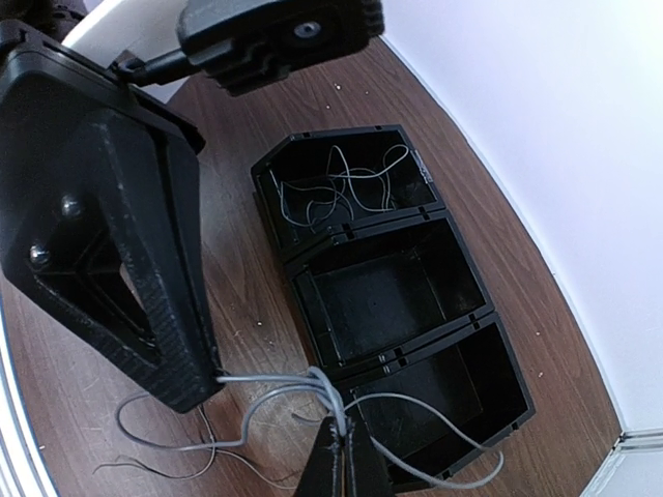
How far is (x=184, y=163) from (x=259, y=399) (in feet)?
0.840

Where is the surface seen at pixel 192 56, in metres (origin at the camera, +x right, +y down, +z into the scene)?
(-0.037, -0.049, 0.076)

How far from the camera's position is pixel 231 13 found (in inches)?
2.73

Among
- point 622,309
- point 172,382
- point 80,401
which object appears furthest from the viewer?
point 622,309

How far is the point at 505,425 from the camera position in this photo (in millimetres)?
284

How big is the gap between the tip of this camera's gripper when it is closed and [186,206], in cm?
8.1

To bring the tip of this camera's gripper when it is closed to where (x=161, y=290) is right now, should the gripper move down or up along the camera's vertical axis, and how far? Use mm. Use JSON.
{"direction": "up", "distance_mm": 44}

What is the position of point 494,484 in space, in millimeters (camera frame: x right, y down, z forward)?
(190, 286, 326)

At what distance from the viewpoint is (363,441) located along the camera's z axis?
0.249ft

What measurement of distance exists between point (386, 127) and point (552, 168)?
0.922ft

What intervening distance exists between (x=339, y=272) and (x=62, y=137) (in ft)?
1.091

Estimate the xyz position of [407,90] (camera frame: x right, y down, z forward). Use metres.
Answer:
(0.125, -0.273, 0.568)

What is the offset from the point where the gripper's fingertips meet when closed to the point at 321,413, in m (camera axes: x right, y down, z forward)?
(-0.016, 0.110, 0.227)

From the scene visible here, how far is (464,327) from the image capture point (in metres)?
0.310

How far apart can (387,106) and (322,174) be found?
203mm

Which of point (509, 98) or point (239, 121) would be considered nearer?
point (239, 121)

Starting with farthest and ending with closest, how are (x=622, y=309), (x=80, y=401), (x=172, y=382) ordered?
(x=622, y=309), (x=80, y=401), (x=172, y=382)

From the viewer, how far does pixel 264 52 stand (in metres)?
0.086

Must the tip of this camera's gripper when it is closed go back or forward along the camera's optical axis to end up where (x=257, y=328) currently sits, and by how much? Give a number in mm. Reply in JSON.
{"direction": "forward", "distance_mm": 246}

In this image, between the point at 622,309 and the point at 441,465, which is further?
the point at 622,309

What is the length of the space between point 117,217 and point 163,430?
28.8 centimetres

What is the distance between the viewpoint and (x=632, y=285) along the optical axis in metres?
0.390

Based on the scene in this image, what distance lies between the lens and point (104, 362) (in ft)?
0.909

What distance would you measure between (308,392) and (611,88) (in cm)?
52.7

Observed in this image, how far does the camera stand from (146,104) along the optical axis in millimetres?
103

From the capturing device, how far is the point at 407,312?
1.274ft

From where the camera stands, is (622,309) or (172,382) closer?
(172,382)
